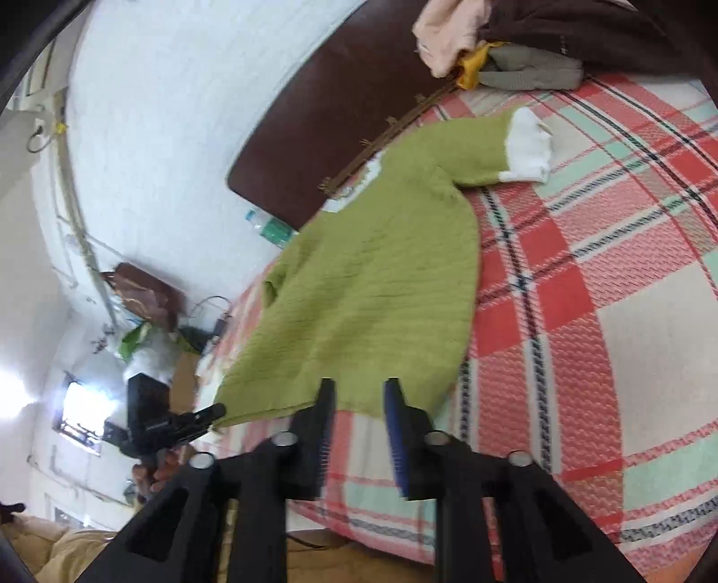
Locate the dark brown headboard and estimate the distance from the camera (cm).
332,112, 44.2 cm
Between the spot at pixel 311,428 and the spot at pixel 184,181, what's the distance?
81.3 cm.
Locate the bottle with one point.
269,227
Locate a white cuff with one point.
527,150
